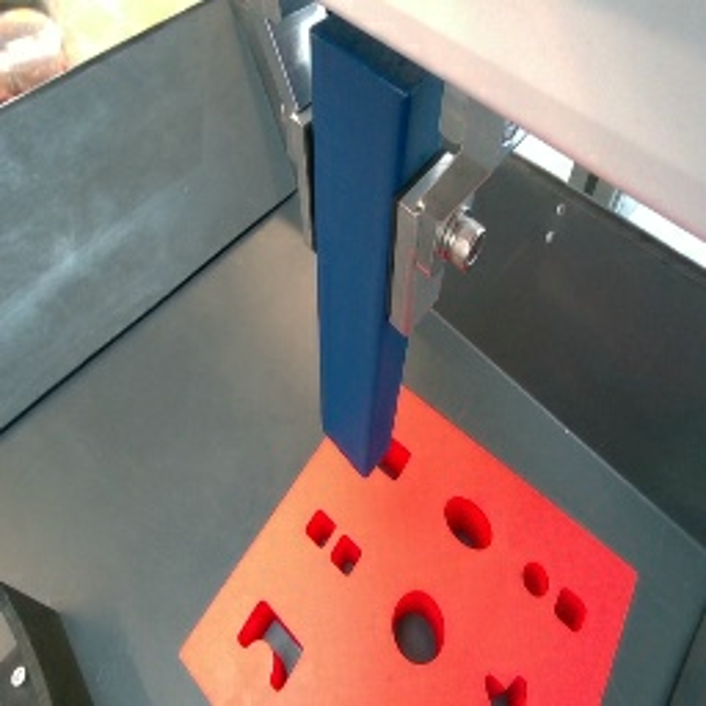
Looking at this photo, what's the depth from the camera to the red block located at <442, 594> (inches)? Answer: 11.8
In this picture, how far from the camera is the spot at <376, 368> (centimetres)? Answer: 15.9
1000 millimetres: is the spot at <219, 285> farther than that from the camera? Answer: nope
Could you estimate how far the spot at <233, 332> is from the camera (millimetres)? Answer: 479
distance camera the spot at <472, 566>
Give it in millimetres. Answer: 306
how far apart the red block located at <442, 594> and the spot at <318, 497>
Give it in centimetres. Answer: 10.5
